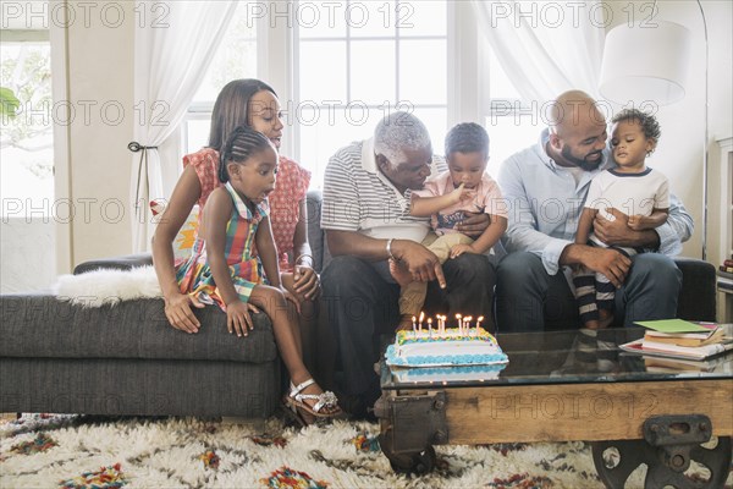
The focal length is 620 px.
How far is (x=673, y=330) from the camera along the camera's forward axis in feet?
4.87

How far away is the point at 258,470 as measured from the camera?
1.56 metres

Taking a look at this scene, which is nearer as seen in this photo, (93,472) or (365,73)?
(93,472)

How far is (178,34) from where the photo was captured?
132 inches

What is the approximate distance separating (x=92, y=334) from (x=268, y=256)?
585 millimetres

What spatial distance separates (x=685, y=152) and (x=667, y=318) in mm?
1539

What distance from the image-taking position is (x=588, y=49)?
316 cm

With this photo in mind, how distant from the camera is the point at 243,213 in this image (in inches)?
77.0

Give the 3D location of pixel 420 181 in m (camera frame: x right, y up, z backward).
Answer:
(0.19, 0.22, -2.21)

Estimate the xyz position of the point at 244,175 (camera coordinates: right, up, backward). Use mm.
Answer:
(-376, 214, -1924)

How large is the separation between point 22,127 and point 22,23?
80 cm

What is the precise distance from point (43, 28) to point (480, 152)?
168 inches

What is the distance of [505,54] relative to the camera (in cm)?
321

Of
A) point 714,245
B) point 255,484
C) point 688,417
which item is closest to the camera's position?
point 688,417

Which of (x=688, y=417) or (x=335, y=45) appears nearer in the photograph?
(x=688, y=417)

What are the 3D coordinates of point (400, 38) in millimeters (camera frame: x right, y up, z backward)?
(182, 1116, -3367)

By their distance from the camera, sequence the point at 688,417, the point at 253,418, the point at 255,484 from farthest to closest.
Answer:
the point at 253,418
the point at 255,484
the point at 688,417

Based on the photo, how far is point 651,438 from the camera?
124 cm

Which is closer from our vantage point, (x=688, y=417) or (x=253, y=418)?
(x=688, y=417)

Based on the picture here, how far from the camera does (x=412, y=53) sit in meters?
3.38

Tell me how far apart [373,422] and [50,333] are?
40.2 inches

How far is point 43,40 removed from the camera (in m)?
4.95

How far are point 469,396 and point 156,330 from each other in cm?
105
